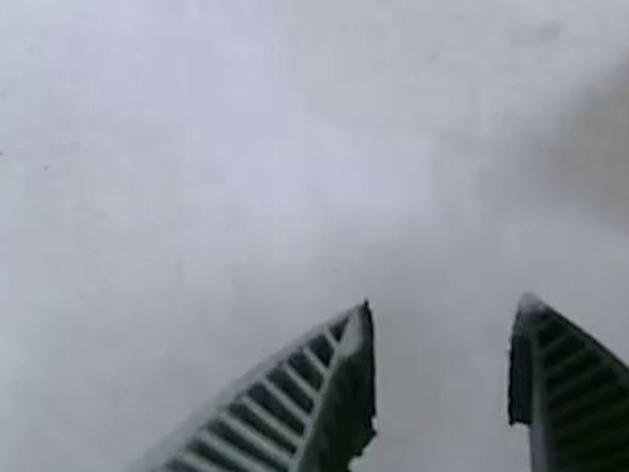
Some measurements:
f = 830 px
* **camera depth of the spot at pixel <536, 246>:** 17.9 centimetres
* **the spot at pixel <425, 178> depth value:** 18.7 centimetres
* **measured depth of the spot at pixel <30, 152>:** 21.2 centimetres
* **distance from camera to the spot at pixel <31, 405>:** 20.2 centimetres
